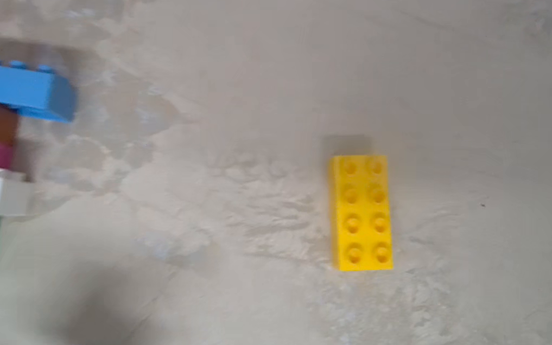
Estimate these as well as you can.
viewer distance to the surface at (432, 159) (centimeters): 25.6
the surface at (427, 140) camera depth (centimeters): 25.7
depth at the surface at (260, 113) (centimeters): 24.7
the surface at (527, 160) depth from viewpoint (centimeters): 26.3
